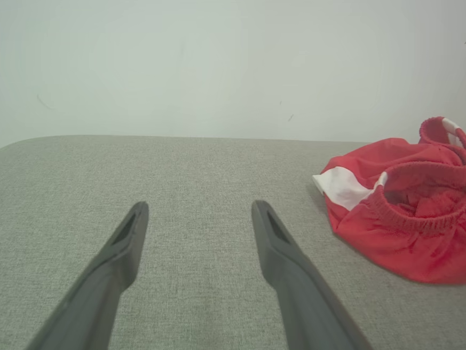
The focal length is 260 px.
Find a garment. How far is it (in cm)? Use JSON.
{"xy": [429, 208], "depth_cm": 22.3}
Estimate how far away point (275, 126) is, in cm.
63.2
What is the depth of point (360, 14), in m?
0.513
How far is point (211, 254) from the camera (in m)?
0.226
